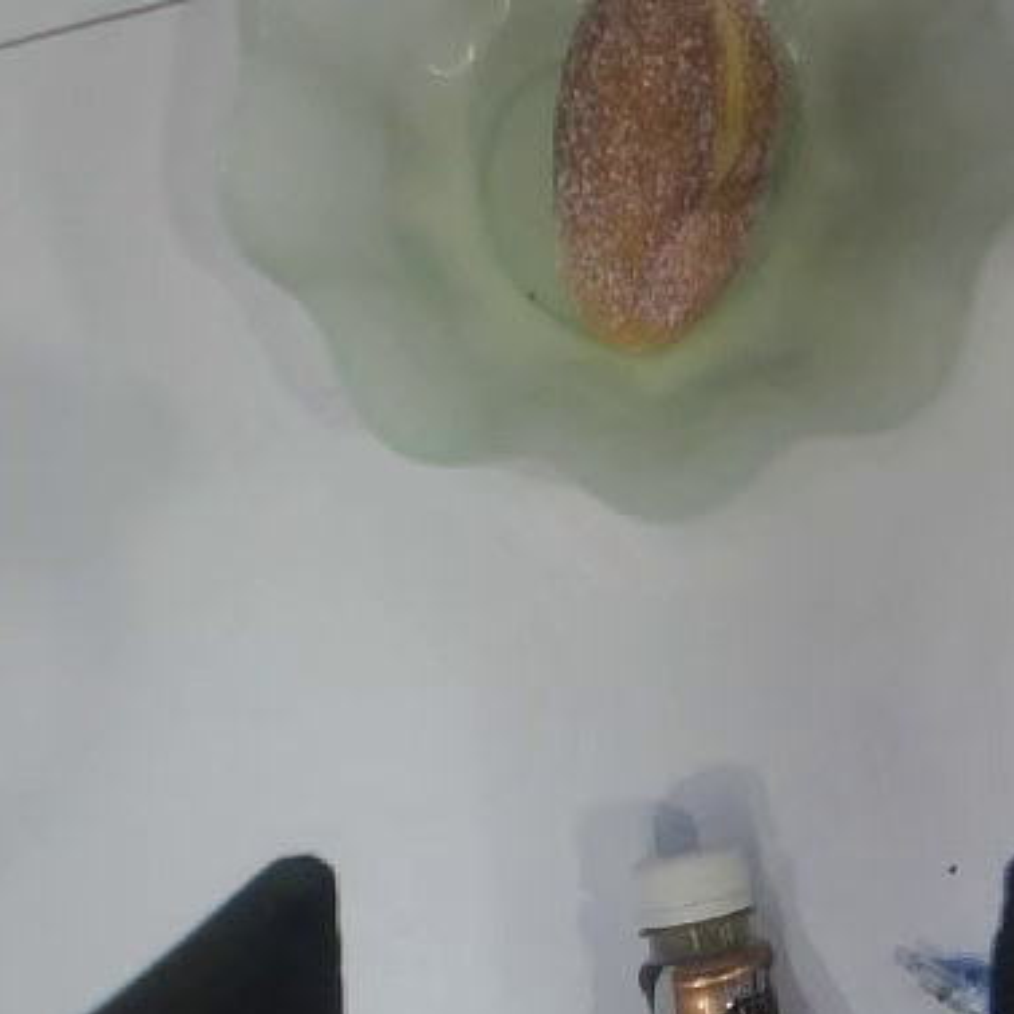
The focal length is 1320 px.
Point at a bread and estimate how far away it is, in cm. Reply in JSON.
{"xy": [674, 81], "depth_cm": 34.4}
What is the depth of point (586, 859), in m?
0.389
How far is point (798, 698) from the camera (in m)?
0.395
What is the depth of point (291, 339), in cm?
40.3
